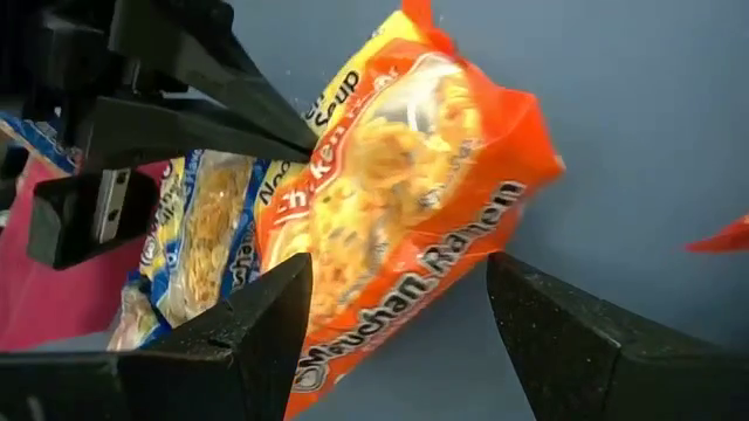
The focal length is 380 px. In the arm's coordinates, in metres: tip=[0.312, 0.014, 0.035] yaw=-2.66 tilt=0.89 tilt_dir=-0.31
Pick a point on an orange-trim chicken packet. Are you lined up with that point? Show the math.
Orange-trim chicken packet: at (433, 161)
Spot straight below the gripper: (412, 273)
Error right in the picture ≈ 0.011 m
Error up in the picture ≈ 0.030 m
Picture right, in the arm's axes = (cos(yaw), sin(yaw)) = (cos(-2.66), sin(-2.66)) = (-0.886, -0.463)
Picture up, in the arm's axes = (-sin(yaw), cos(yaw)) = (0.463, -0.886)
Move = error right × picture right + error up × picture up = 0.011 × (-0.886, -0.463) + 0.030 × (0.463, -0.886) = (0.004, -0.032) m
New position = tip + move = (0.312, 0.014) + (0.004, -0.032) = (0.316, -0.018) m
Distance to move = √(0.004² + (-0.032)²) = 0.032 m
Lined up (within 0.02 m)? 0.032 ≥ 0.02, so no
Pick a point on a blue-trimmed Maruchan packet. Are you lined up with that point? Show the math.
Blue-trimmed Maruchan packet: at (35, 133)
Spot straight below the gripper: (412, 273)
Error right in the picture ≈ -0.225 m
Error up in the picture ≈ 0.086 m
Picture right, in the arm's axes = (cos(yaw), sin(yaw)) = (cos(-2.66), sin(-2.66)) = (-0.886, -0.463)
Picture up, in the arm's axes = (-sin(yaw), cos(yaw)) = (0.463, -0.886)
Move = error right × picture right + error up × picture up = -0.225 × (-0.886, -0.463) + 0.086 × (0.463, -0.886) = (0.239, 0.028) m
New position = tip + move = (0.312, 0.014) + (0.239, 0.028) = (0.551, 0.042) m
Distance to move = √(0.239² + 0.028²) = 0.241 m
Lined up (within 0.02 m)? 0.241 ≥ 0.02, so no
